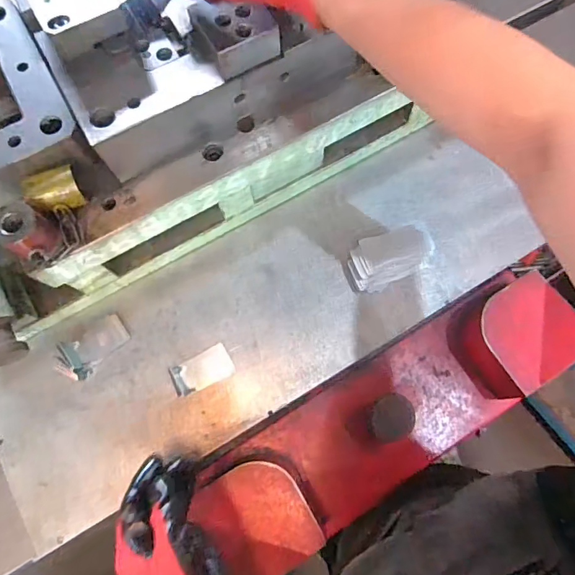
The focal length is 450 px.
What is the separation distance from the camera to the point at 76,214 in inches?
17.88

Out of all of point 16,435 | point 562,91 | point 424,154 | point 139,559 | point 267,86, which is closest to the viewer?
point 562,91

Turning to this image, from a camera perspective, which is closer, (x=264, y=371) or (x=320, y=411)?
(x=264, y=371)

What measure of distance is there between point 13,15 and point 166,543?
514 millimetres

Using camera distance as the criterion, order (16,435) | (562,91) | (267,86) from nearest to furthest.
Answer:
(562,91)
(267,86)
(16,435)

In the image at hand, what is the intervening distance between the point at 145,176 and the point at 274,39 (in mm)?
182

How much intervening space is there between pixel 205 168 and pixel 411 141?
286 mm

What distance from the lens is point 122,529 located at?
408 millimetres

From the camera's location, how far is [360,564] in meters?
0.347

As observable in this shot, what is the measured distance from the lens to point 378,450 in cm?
58.3

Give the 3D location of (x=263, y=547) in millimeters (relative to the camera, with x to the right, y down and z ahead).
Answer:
(-25, 284, 515)

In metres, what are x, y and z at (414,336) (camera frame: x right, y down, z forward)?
(0.184, 0.071, 0.648)

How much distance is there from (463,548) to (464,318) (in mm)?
409

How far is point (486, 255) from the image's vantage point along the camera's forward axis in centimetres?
55.0

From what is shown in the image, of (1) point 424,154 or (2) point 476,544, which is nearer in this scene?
(2) point 476,544

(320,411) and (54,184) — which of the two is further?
(320,411)

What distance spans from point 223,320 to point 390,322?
204 mm

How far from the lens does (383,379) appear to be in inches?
25.05

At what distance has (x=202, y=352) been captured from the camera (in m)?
0.542

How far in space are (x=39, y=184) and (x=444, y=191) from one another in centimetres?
46.1

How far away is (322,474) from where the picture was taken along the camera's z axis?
59.9 cm

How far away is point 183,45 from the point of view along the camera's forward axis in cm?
41.4

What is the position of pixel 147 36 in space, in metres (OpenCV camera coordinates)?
(-0.133, -0.239, 0.423)
